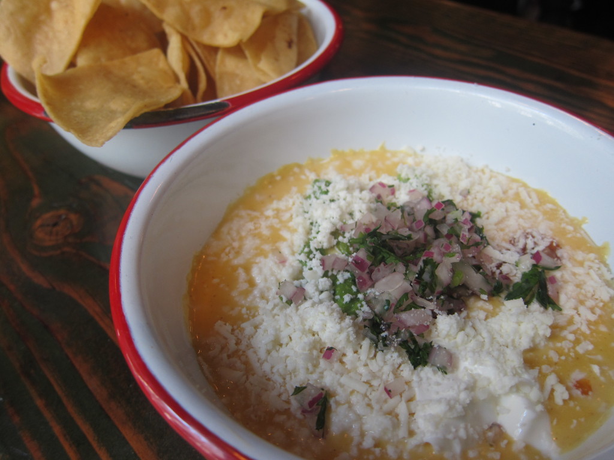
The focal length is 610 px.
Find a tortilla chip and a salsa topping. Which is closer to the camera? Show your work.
Tortilla chip: pixel (107, 94), depth: about 24.8 cm
Salsa topping: pixel (417, 270), depth: about 19.6 cm
Depths: 19.6 < 24.8
Answer: salsa topping
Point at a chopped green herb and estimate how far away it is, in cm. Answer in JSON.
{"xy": [533, 288], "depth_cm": 19.6}
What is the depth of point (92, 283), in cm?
23.5
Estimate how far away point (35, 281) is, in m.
0.238
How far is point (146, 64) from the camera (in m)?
0.264
